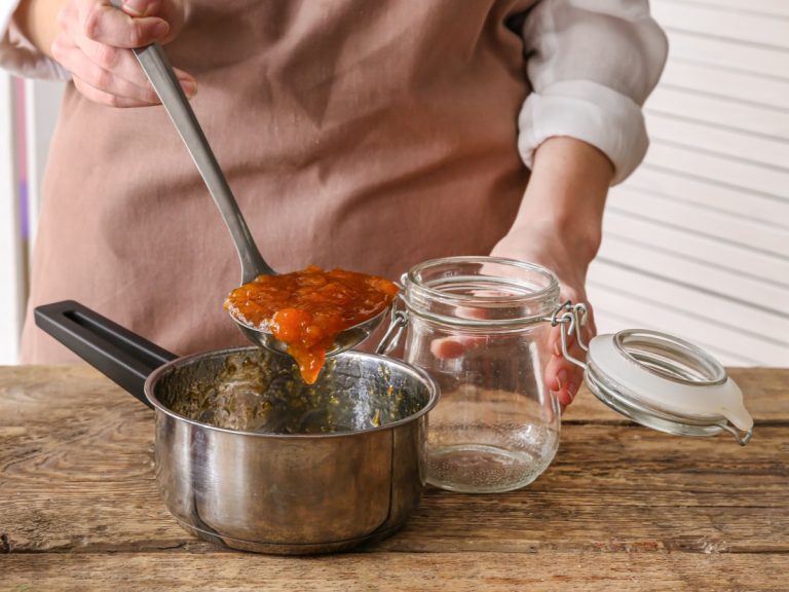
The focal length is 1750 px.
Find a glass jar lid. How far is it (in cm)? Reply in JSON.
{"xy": [660, 379], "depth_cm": 92.8}
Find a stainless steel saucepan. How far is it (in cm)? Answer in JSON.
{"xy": [269, 437], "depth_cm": 90.3}
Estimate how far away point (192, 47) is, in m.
1.236
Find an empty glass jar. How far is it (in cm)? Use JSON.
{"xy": [484, 369], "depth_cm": 103.6}
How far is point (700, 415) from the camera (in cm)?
92.3
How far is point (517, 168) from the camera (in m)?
1.301
